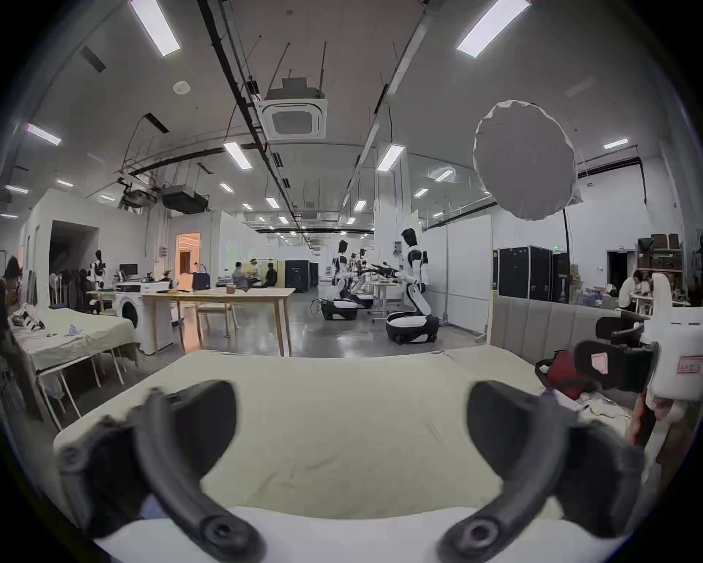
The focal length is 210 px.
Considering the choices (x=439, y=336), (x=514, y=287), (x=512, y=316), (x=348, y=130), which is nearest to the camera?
(x=512, y=316)

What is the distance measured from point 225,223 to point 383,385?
7423mm

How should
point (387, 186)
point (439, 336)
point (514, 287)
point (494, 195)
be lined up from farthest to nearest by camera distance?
point (387, 186) → point (514, 287) → point (439, 336) → point (494, 195)

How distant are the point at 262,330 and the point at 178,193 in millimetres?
5031

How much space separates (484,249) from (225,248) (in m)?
7.272

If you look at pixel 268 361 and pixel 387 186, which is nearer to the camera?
pixel 268 361

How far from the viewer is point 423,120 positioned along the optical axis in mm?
4228

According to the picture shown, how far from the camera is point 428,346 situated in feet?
8.056

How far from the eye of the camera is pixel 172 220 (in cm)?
554.1

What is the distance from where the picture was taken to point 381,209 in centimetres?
599.5

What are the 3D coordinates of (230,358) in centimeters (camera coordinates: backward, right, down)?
(-102.2, -70.4, 44.1)

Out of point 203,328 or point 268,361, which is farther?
point 203,328

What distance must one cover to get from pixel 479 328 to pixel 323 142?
6.323 m

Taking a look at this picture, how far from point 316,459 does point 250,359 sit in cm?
79.6

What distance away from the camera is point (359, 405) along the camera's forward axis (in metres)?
0.690

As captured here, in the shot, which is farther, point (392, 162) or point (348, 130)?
point (348, 130)

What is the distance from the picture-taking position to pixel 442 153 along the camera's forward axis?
5823 millimetres

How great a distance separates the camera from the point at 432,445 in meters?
0.449

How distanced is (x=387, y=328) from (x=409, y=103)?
5.065 metres

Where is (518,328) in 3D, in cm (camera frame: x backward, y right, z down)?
(-94.2, 97.3, 26.9)

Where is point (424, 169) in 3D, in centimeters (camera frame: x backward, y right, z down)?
(-682.6, 273.1, -424.6)

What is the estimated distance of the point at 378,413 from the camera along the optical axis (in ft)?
2.101

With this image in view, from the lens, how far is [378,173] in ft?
19.388
